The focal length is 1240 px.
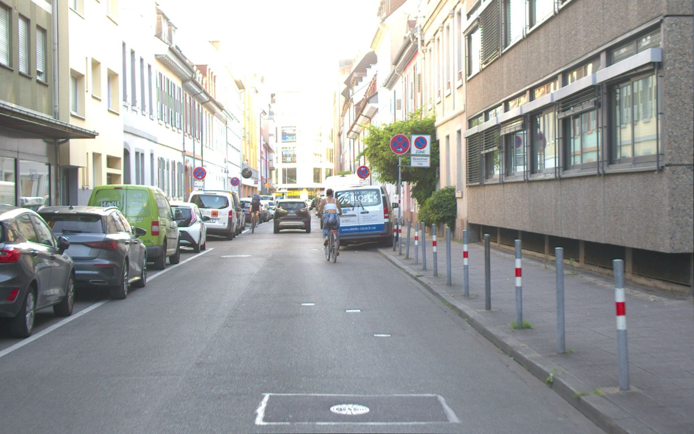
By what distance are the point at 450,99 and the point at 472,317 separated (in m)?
29.5

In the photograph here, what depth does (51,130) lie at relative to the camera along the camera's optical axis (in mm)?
27904

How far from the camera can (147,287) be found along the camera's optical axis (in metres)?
21.7

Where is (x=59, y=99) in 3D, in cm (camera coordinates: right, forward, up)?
(-746, 3234, 294)

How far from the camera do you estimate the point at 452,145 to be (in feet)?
145

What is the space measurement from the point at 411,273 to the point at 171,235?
16.9 ft

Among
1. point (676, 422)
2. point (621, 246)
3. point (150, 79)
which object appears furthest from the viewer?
point (150, 79)

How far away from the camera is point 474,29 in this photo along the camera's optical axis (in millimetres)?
38074

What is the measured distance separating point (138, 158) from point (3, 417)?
3878 centimetres

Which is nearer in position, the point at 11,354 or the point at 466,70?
the point at 11,354

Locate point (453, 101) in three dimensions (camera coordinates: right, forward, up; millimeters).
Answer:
(3847, 43815, 3893)

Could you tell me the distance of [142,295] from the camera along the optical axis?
19983mm

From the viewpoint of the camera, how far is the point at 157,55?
52135mm

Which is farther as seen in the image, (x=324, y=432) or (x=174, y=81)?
(x=174, y=81)

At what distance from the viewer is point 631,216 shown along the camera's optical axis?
18.5 metres

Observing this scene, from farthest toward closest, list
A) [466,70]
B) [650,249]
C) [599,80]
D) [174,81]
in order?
[174,81]
[466,70]
[599,80]
[650,249]

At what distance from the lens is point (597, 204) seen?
20836mm

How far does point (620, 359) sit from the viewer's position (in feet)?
36.8

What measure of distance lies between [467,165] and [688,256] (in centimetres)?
2422

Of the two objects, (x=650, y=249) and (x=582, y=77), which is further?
(x=582, y=77)

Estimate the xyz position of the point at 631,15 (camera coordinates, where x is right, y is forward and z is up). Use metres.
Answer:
(4.26, 18.39, 2.91)

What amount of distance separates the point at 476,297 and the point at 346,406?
920 centimetres

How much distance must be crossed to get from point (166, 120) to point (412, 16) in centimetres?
2252
